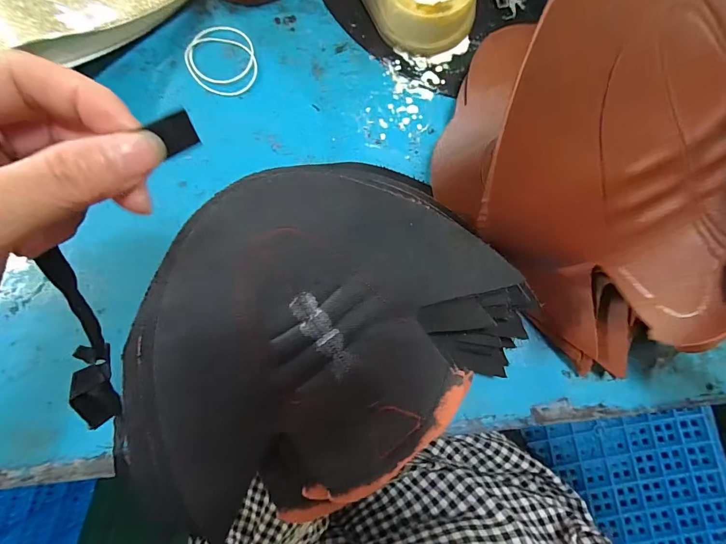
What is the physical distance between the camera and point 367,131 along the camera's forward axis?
0.991 feet

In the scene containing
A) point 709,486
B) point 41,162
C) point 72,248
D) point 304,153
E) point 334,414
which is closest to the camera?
point 41,162

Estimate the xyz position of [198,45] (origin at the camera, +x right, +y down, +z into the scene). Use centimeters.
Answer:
(-13.5, -18.7, 30.7)

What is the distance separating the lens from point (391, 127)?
11.96 inches

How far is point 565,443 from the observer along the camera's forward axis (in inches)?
25.94

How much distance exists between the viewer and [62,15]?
0.882ft

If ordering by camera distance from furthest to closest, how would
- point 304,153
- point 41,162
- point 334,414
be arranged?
point 304,153 > point 334,414 > point 41,162

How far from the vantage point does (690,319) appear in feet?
0.544

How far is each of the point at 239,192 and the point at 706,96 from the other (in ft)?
0.773

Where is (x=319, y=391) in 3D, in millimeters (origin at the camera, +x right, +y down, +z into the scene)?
(-23, 63, 197)

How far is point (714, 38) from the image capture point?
0.495 ft

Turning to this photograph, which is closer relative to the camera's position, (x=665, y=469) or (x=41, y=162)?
(x=41, y=162)

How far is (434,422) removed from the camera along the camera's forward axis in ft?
0.656

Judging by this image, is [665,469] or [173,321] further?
[665,469]

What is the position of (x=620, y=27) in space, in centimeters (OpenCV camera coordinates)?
(9.8, -9.3, 14.2)

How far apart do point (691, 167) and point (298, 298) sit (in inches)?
7.74

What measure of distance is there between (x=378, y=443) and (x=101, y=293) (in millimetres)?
224

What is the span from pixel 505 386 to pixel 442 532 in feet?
0.370

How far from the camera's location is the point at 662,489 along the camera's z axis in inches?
25.42

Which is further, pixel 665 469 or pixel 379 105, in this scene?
pixel 665 469

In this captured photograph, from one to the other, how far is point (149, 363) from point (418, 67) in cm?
29.1

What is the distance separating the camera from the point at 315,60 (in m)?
0.309

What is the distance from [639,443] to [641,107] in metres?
0.731
